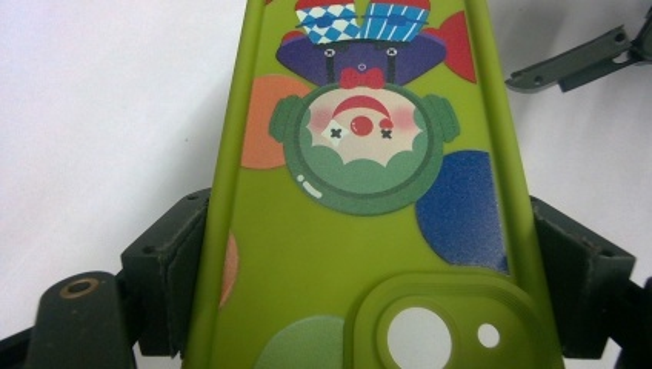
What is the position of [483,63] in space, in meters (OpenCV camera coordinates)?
(0.042, -0.032, 0.088)

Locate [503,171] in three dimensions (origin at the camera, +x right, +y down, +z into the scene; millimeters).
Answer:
(42, -3, 79)

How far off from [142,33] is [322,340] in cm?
21.1

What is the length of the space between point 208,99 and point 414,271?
15.7 centimetres

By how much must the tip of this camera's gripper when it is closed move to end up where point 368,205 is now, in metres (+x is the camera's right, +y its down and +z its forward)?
(0.000, -0.003, -0.036)

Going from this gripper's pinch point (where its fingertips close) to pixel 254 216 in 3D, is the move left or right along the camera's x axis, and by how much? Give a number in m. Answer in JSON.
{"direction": "left", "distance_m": 0.026}

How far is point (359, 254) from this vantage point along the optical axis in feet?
0.242

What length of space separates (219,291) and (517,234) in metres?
0.067

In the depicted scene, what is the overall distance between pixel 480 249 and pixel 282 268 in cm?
4.4

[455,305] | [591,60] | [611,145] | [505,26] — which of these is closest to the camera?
[455,305]

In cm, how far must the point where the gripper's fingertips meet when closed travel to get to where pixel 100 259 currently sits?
12.5

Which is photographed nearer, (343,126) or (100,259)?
(343,126)

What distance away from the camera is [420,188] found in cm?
7.9

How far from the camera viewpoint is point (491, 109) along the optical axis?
0.084 metres

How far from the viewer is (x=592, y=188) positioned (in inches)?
7.15

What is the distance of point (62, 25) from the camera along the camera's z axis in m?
0.199

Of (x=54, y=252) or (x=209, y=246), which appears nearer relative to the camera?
(x=209, y=246)

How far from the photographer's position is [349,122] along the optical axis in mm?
86

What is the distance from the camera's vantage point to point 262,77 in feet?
0.303

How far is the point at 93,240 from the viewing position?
0.157m

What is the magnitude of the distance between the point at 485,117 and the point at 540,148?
0.131 m

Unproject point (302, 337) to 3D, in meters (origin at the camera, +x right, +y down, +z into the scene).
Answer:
(-0.005, 0.031, 0.068)

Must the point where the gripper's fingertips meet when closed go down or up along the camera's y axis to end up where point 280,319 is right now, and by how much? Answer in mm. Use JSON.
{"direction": "down", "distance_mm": 21}

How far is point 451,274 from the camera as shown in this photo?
2.74 inches

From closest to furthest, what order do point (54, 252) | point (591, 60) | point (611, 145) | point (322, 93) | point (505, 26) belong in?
point (322, 93) → point (591, 60) → point (54, 252) → point (611, 145) → point (505, 26)

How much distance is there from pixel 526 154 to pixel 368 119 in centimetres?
14.2

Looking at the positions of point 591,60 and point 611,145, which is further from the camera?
point 611,145
